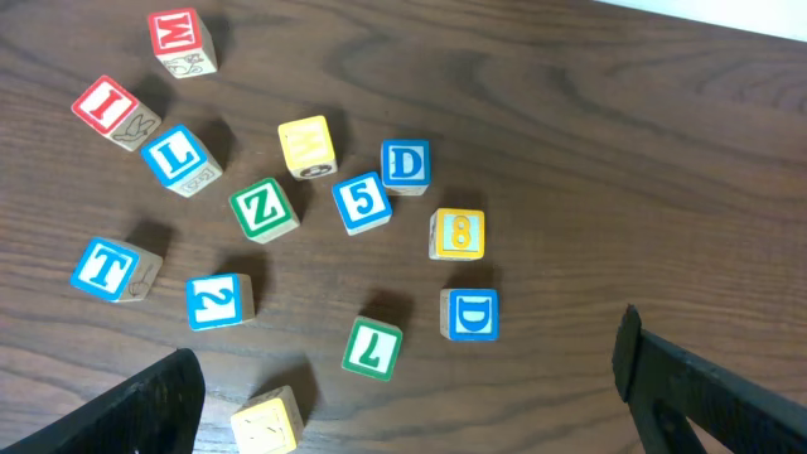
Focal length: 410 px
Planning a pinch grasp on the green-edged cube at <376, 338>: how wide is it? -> ~3.0 centimeters
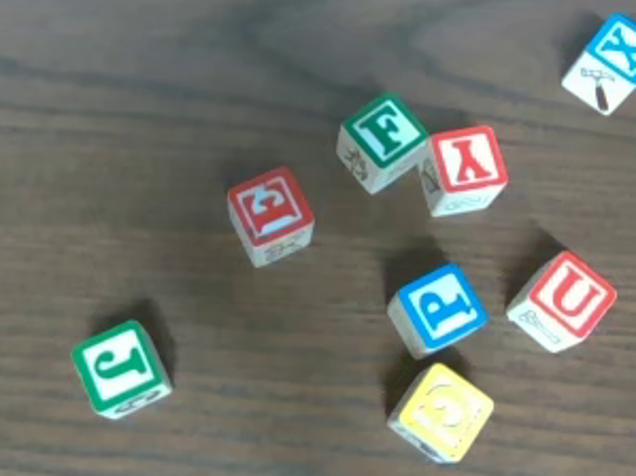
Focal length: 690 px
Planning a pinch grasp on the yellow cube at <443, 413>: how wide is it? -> ~3.3 centimeters
